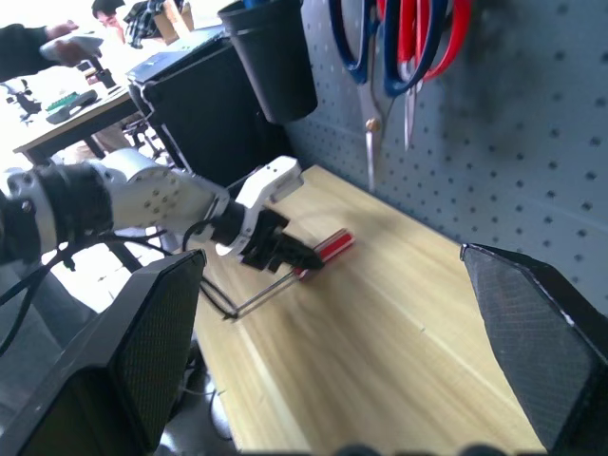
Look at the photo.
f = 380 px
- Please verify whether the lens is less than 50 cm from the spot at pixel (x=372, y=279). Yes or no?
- yes
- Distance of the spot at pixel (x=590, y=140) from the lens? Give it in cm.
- Estimated at 21.8 cm.
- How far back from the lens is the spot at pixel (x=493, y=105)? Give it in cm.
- Roughly 26.3 cm from the viewpoint.
